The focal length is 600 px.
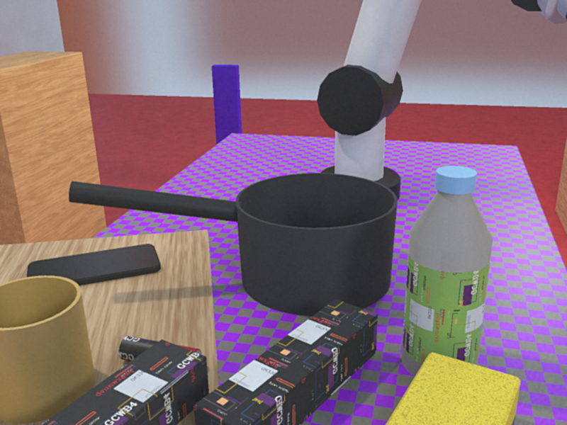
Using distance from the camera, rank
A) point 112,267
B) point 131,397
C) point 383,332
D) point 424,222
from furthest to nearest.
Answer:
point 112,267
point 383,332
point 424,222
point 131,397

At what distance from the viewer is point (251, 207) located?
0.68 metres

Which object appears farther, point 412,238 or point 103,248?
point 103,248

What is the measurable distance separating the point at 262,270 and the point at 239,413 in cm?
20.9

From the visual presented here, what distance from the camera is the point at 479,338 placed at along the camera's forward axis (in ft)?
1.60

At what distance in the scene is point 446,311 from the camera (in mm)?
464

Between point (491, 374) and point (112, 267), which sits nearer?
point (491, 374)

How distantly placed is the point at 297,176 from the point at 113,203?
0.22m

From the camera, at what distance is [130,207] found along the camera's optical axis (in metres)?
0.61

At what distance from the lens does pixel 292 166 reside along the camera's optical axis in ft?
3.47

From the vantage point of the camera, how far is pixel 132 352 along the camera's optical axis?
20.24 inches

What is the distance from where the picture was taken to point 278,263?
1.900 feet

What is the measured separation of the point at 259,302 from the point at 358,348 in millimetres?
147

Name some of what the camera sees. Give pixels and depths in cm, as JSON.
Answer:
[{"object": "phone", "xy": [100, 265], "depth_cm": 68.6}, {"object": "bottle", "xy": [446, 273], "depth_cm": 45.2}, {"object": "mug", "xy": [42, 348], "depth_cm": 43.9}, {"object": "pot", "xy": [289, 253], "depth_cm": 56.9}]

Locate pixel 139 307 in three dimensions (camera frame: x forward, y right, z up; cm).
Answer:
(61.2, -14.7, -9.8)

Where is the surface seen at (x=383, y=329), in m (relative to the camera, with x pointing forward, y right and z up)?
(0.568, 0.095, -0.111)

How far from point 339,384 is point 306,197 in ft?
0.92

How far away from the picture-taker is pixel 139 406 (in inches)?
16.26
